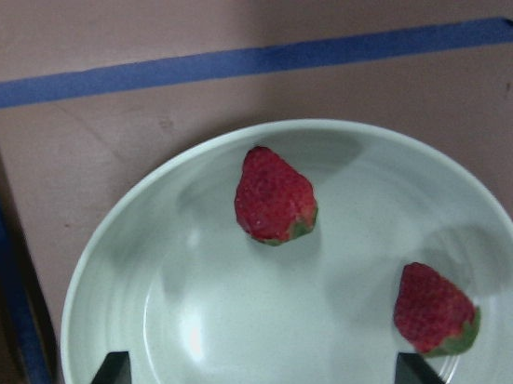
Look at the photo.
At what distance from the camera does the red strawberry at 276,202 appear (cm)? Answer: 15.4
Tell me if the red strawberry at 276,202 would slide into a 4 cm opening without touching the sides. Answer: Yes.
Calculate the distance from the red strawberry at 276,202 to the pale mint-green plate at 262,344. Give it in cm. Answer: 8.1
